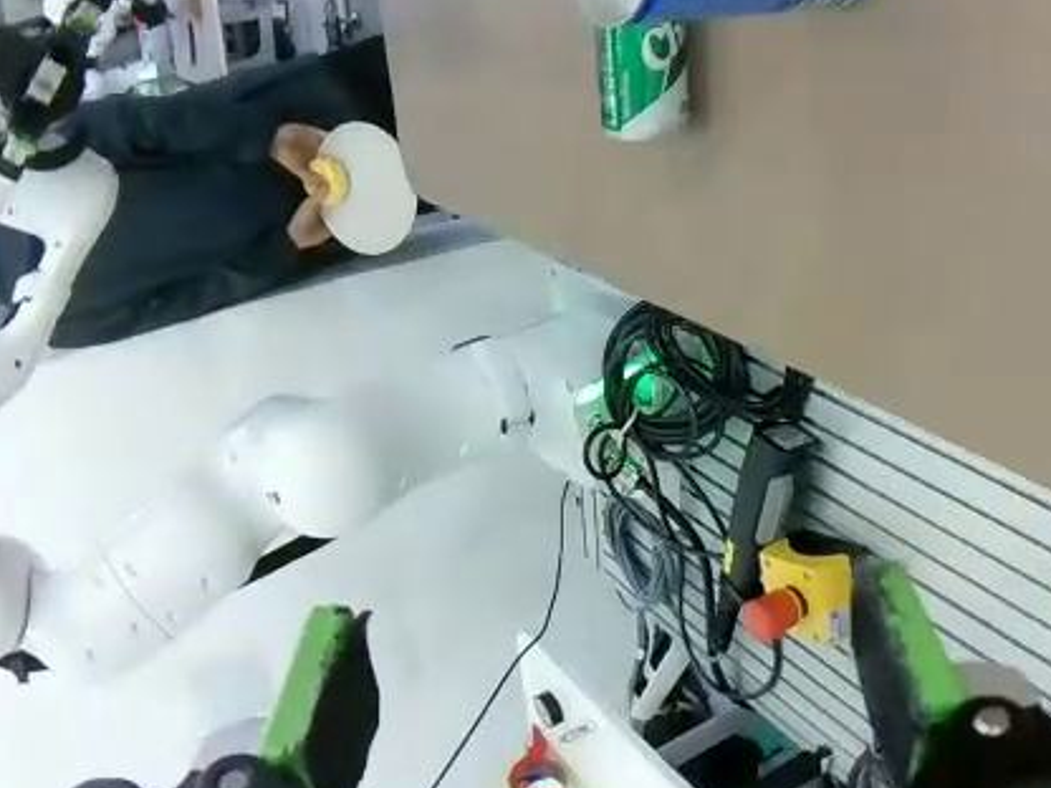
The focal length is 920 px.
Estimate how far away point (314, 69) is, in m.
1.678
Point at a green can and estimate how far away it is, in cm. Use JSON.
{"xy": [640, 56], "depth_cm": 49.0}
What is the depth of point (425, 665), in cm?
183.3
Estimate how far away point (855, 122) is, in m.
0.430
